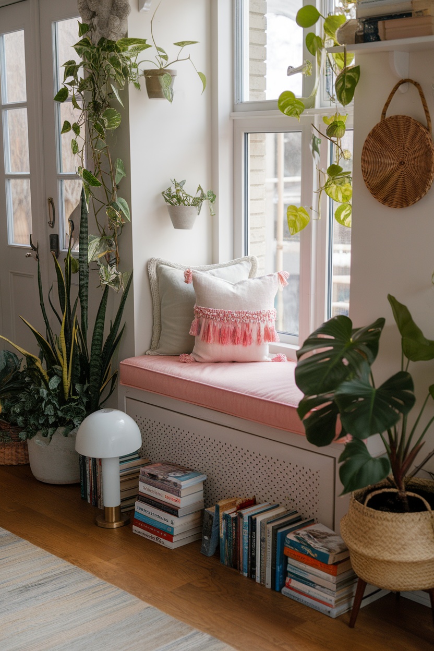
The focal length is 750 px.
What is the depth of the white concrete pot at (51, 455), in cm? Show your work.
Endpoints: (59, 427), (59, 484)
Real size: about 26.7 cm
Apparent size = 484 - 427 = 57 px
Distance = focal length * real size / apparent size = 750 * 26.7 / 57 = 351.3 cm
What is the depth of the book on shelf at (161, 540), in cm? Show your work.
Endpoints: (132, 532), (199, 536)
Real size: about 26.8 cm
Apparent size = sqrt((199 - 132)^2 + (536 - 532)^2) = 67 px
Distance = focal length * real size / apparent size = 750 * 26.8 / 67 = 300.0 cm
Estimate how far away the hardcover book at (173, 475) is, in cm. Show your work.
Endpoints: (140, 470), (206, 476)
Real size: about 26.9 cm
Apparent size = sqrt((206 - 140)^2 + (476 - 470)^2) = 66 px
Distance = focal length * real size / apparent size = 750 * 26.9 / 66 = 305.7 cm
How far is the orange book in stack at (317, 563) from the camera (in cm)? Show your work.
Endpoints: (285, 555), (351, 566)
Real size: about 22.3 cm
Apparent size = sqrt((351 - 285)^2 + (566 - 555)^2) = 67 px
Distance = focal length * real size / apparent size = 750 * 22.3 / 67 = 249.6 cm
